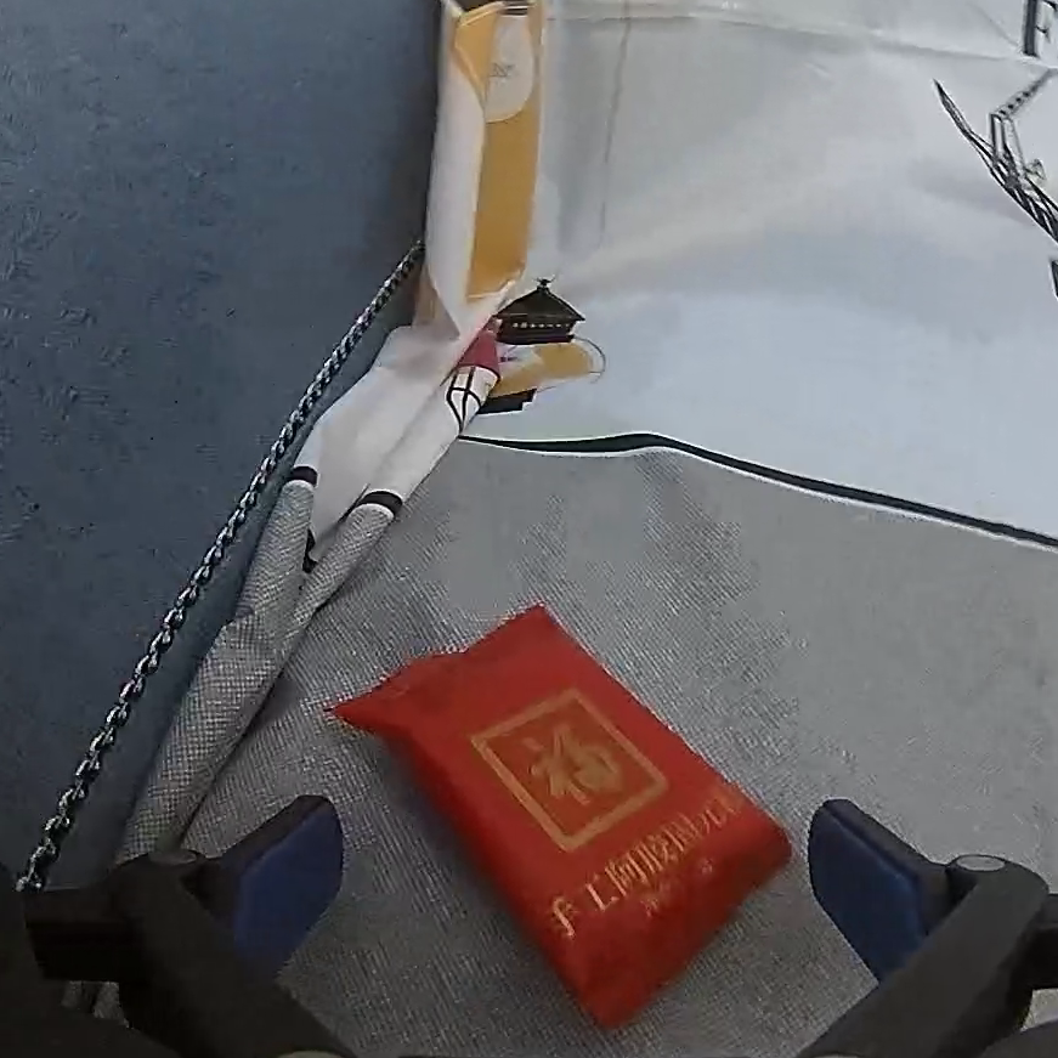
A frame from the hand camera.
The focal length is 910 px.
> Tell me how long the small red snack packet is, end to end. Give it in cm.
7.4
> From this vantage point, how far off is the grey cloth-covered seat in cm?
20.8
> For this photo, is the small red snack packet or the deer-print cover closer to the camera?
small red snack packet
